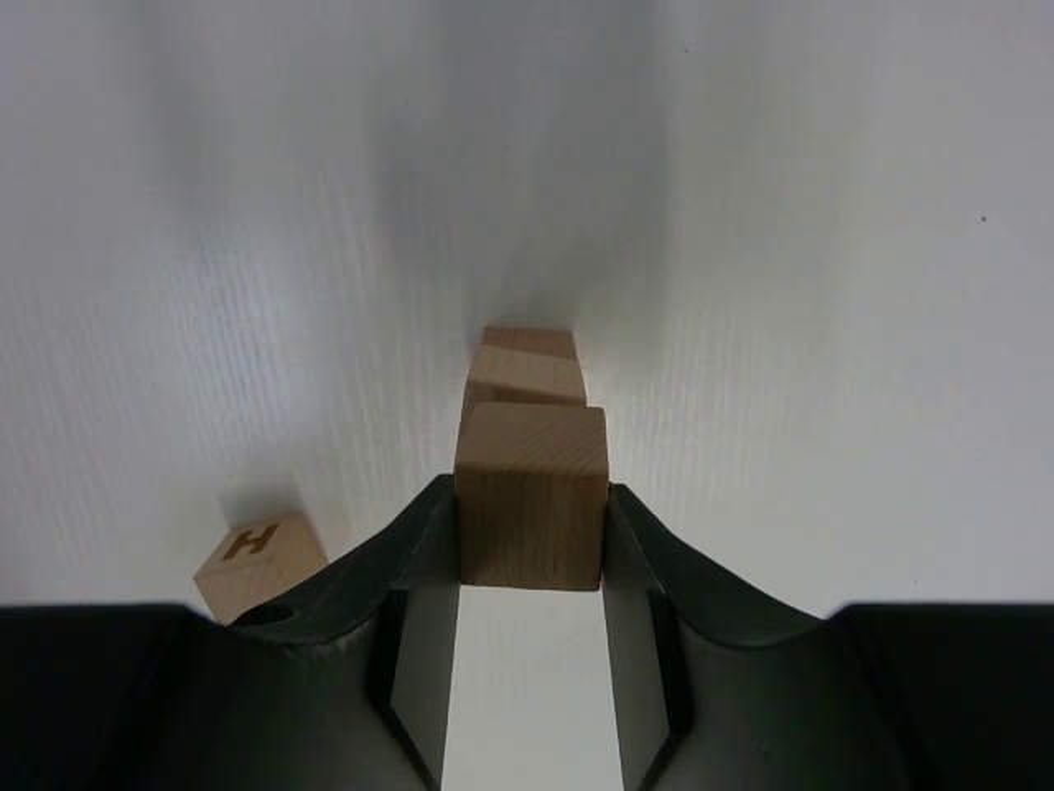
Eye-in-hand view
### Can I get the width of the wood block located at column 532, row 460?
2.9 centimetres

### The wood block located at column 532, row 460 is how far from the camera?
12.7 centimetres

